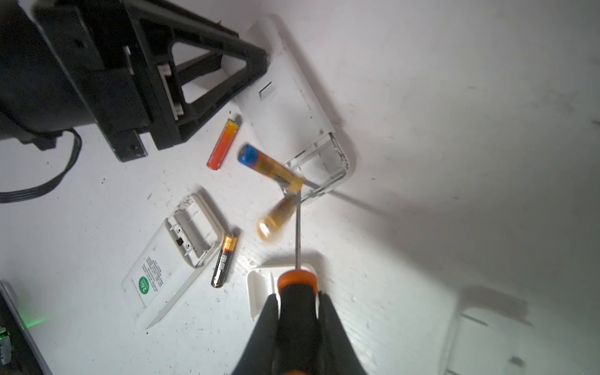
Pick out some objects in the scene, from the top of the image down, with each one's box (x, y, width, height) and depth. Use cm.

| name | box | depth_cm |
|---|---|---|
| white plastic battery cover | [222, 17, 128, 187] | 14.2 |
| red orange battery | [207, 119, 32, 51] | 17.7 |
| white plastic battery cover | [122, 194, 102, 135] | 18.0 |
| black copper battery | [211, 233, 27, 55] | 17.1 |
| white plastic battery cover | [246, 263, 71, 57] | 16.3 |

